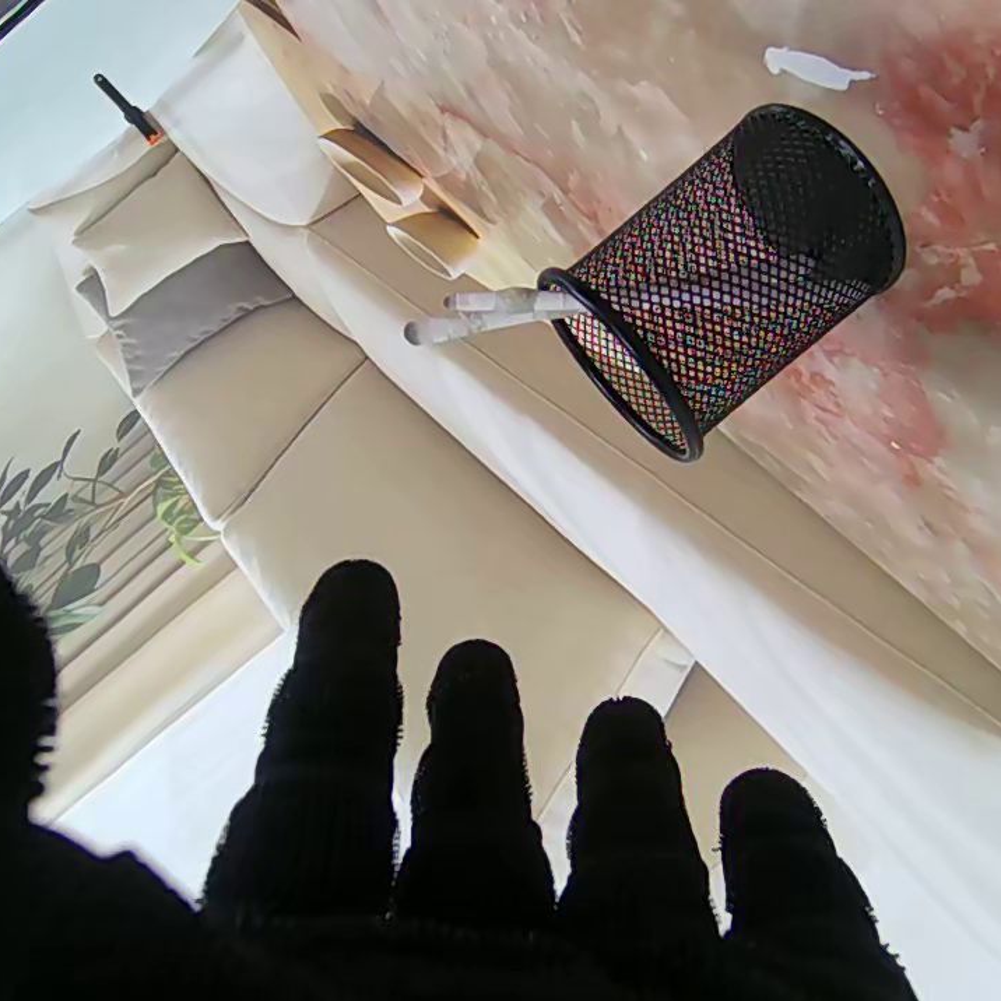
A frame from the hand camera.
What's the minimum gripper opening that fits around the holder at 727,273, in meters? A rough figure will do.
approximately 0.08 m

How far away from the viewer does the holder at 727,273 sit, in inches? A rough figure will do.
approximately 11 in

